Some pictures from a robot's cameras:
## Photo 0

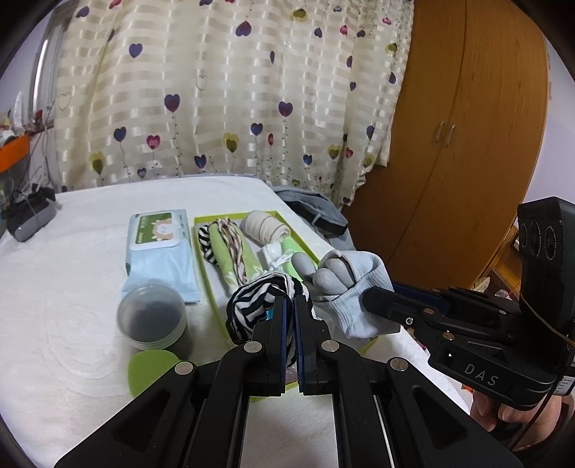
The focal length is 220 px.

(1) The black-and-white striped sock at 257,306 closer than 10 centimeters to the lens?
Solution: No.
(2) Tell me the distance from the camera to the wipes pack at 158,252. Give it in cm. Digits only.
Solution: 21.3
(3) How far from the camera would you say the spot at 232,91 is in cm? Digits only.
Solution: 61.1
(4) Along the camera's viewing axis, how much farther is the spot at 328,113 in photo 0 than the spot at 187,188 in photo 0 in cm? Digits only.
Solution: 34.4
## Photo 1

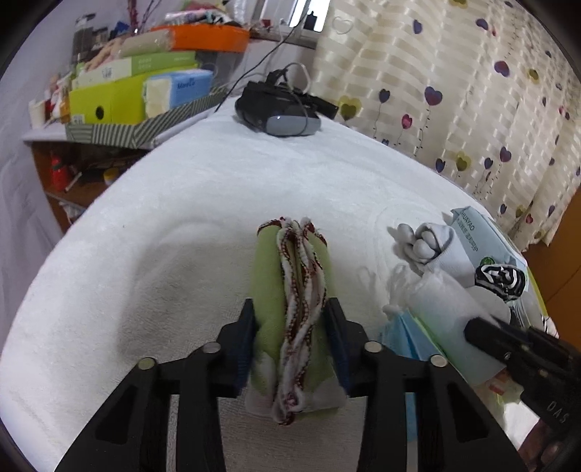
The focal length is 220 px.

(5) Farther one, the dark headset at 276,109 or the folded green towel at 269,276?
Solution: dark headset
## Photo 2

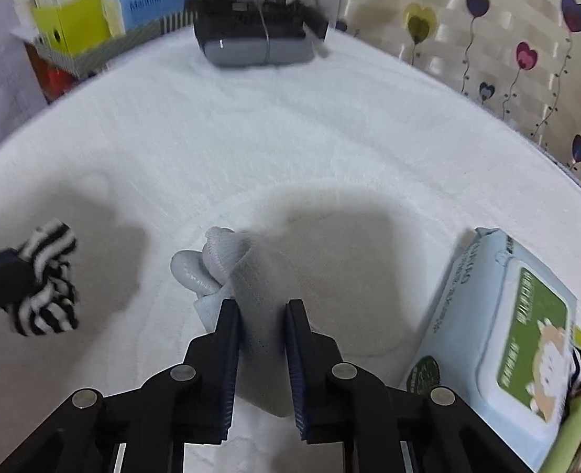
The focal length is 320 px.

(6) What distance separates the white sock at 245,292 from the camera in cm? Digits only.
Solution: 11.3
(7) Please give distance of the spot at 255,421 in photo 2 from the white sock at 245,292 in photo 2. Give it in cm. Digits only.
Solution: 9.1
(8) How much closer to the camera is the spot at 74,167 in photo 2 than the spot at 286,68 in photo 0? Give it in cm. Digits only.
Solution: 43.1
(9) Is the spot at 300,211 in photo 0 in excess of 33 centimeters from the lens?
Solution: Yes.
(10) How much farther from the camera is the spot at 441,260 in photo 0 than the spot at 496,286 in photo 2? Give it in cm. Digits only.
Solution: 61.2
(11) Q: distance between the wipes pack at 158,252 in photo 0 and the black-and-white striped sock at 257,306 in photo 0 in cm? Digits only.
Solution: 15.5
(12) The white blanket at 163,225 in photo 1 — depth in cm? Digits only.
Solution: 15.6
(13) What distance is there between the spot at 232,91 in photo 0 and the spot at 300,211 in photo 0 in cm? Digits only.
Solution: 48.2
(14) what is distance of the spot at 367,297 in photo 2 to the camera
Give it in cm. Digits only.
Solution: 20.0
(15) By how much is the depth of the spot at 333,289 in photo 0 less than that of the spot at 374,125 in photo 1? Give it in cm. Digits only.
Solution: 41.2
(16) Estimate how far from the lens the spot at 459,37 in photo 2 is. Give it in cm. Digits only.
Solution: 40.4
